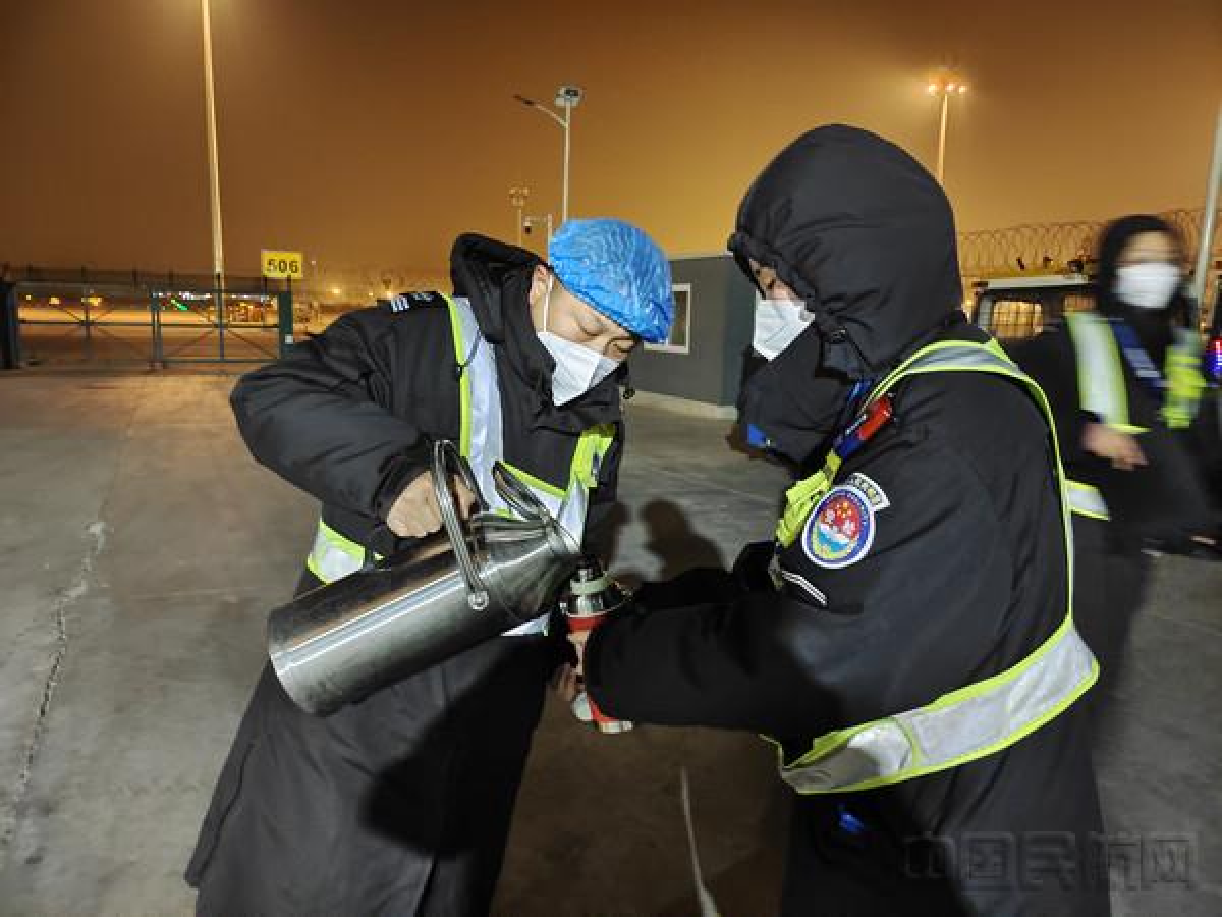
> distance camera pixel (x=481, y=443)
Around 1.31 meters.
> depth from camera for the blue hair net seen at (x=616, y=274)
Roughly 1.36 meters.
> Depth of the reflective safety vest seen at (x=970, y=704) from the viewer?
It's roughly 0.96 meters from the lens.
> Given pixel (x=379, y=327) and the shoulder patch badge seen at (x=844, y=522), return the one closer to the camera.
That's the shoulder patch badge seen at (x=844, y=522).
> Next: depth of the black hooded jacket seen at (x=414, y=398) minus depth of pixel (x=856, y=524).
Approximately 0.42 meters.
> Work out how far pixel (x=131, y=769) is from the camera's viewpoint.
2.03 meters from the camera.
